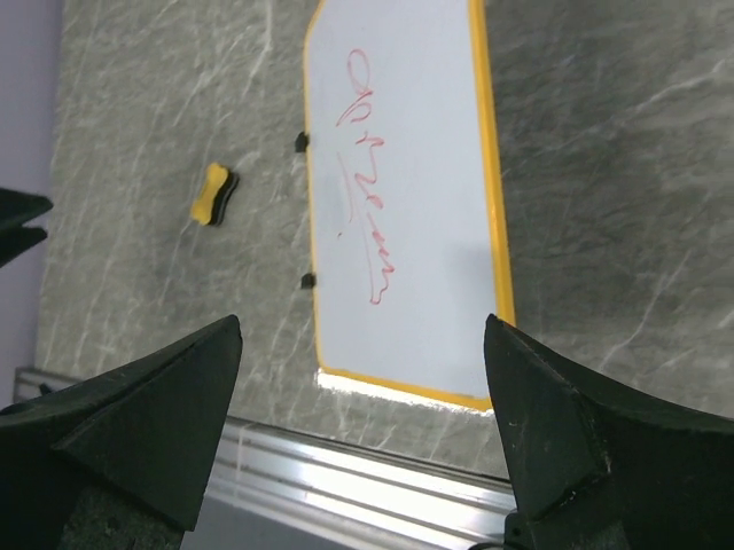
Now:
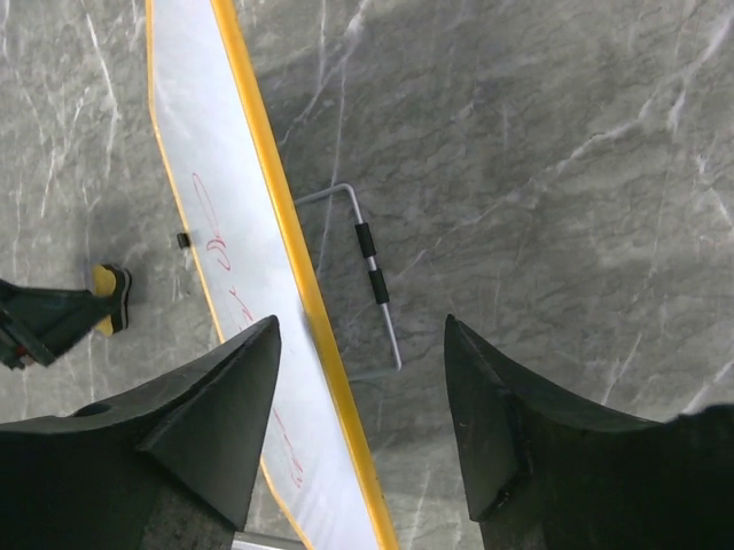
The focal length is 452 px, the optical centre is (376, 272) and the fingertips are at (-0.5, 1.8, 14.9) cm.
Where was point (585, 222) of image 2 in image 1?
[654, 153]
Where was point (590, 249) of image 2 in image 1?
[654, 175]
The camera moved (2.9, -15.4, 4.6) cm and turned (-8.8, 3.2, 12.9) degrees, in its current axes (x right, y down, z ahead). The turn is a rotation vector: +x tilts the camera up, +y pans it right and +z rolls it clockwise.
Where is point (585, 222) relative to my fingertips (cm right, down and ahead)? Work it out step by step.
Same point in image 1: (654, 153)
Lens distortion: small
Without the rotation = (654, 153) rotated by (8.8, -3.2, -12.9) degrees = (595, 21)
Disparity in y = 21 - 222 = -201 px
Pixels from centre = 21 - 272 = -251 px
Depth = (focal length * move down - pixels from centre * move ahead) / disparity = (452 * (-15.4) - (-251) * 4.6) / (-201) = (-6960.8 - (-1154.6)) / (-201) = -5806.2 / (-201) = 28.9 cm
Right of the camera = (x - centre x) * depth / focal length = (585 - 376) * 28.9 / 452 = 13.4 cm
Down from the camera = (y - centre y) * depth / focal length = (222 - 272) * 28.9 / 452 = -3.2 cm
Offset = (right, down, depth) - fingertips = (13.4, -3.2, 28.9) - (-0.5, 1.8, 14.9) = (13.9, -5.0, 14.0) cm
If I closed now, would that point be between the fingertips? no
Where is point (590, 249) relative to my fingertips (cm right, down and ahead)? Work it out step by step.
Same point in image 1: (654, 175)
Lens distortion: small
Without the rotation = (654, 175) rotated by (8.8, -3.2, -12.9) degrees = (598, 44)
Disparity in y = 44 - 249 = -205 px
Pixels from centre = 44 - 272 = -228 px
Depth = (focal length * move down - pixels from centre * move ahead) / disparity = (452 * (-15.4) - (-228) * 4.6) / (-205) = (-6960.8 - (-1048.8)) / (-205) = -5912 / (-205) = 28.8 cm
Right of the camera = (x - centre x) * depth / focal length = (590 - 376) * 28.8 / 452 = 13.6 cm
Down from the camera = (y - centre y) * depth / focal length = (249 - 272) * 28.8 / 452 = -1.5 cm
Offset = (right, down, depth) - fingertips = (13.6, -1.5, 28.8) - (-0.5, 1.8, 14.9) = (14.1, -3.3, 13.9) cm
If I closed now, would that point be between the fingertips? no
